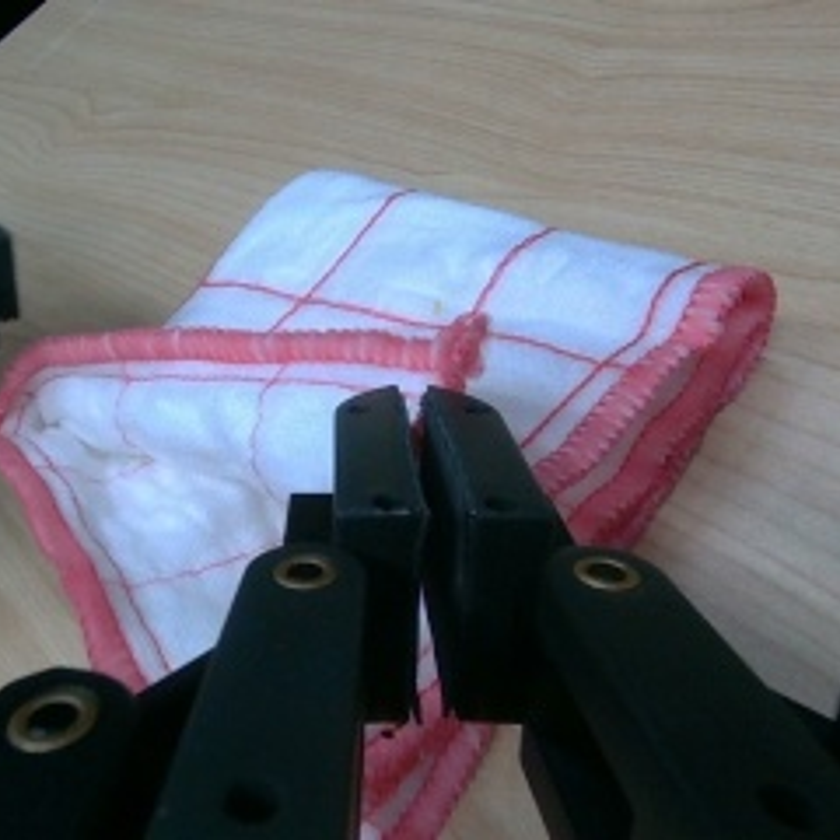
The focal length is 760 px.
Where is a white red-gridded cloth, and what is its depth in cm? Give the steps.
Location: (152, 428)
Endpoints: (18, 489), (764, 273)
Size in the image = sqrt((764 - 18)^2 + (489 - 273)^2) = 777 px
Real size: about 18.1 cm
Distance from the camera = focal length * real size / size in the image = 760 * 18.1 / 777 = 17.7 cm
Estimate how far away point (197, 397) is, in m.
0.185
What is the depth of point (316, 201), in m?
0.217
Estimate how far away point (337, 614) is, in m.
0.066
